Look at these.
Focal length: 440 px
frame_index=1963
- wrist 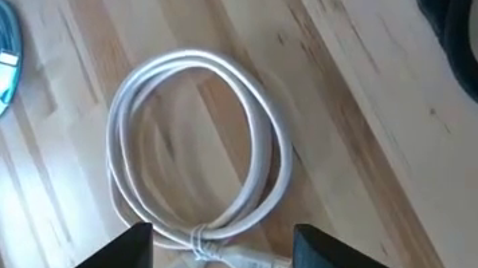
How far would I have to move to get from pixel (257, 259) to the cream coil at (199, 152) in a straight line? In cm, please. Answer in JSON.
{"answer_cm": 8.7}

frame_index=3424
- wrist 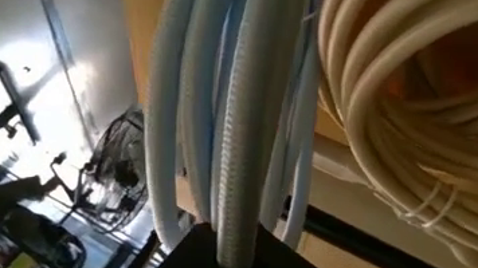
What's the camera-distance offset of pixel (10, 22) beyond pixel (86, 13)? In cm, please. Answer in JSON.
{"answer_cm": 30.9}

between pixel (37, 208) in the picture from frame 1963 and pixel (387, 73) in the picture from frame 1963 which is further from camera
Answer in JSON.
{"answer": "pixel (37, 208) in the picture from frame 1963"}

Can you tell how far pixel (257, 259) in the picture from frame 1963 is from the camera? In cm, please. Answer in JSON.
{"answer_cm": 26.4}

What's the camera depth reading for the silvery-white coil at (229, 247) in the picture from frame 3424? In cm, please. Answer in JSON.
{"answer_cm": 8.4}

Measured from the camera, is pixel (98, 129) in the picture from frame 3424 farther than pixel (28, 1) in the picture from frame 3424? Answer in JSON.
{"answer": true}

